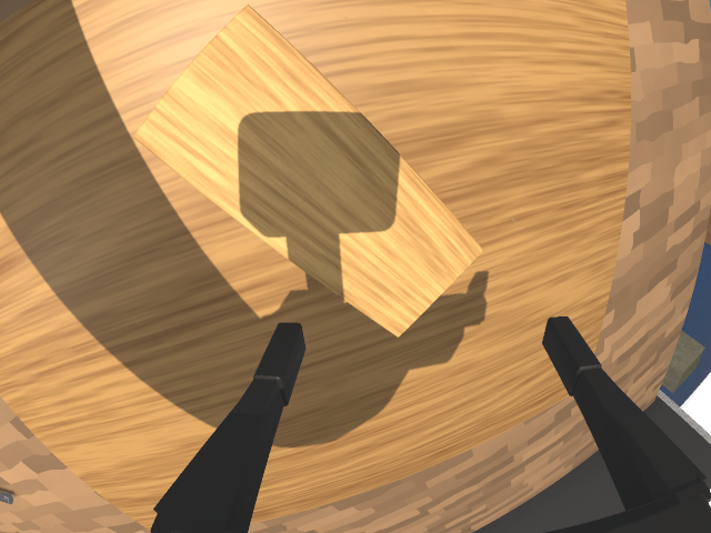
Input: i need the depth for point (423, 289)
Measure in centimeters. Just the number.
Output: 12.3
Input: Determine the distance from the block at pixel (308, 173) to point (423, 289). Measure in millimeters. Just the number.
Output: 57
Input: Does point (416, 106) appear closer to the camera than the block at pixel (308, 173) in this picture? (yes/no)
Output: no
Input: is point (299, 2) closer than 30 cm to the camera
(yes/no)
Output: yes
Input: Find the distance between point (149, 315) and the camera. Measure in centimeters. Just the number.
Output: 15.1
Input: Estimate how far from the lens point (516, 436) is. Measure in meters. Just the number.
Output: 0.301
